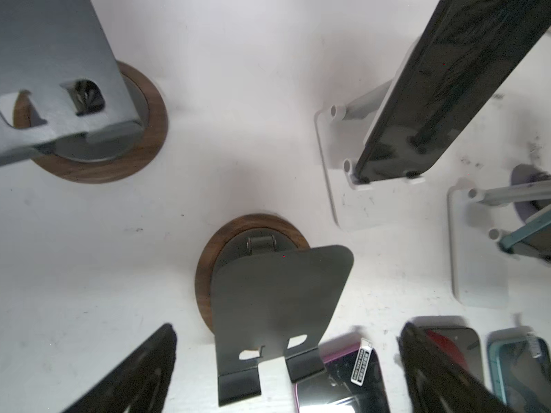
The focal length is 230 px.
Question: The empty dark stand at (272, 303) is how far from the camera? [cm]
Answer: 11.2 centimeters

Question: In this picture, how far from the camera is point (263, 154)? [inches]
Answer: 8.1 inches

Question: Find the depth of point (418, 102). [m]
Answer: 0.126 meters

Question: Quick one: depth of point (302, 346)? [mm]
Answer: 153 millimeters

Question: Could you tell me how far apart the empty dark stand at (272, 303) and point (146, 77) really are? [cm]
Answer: 19.0 centimeters

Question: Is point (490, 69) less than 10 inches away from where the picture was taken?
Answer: yes

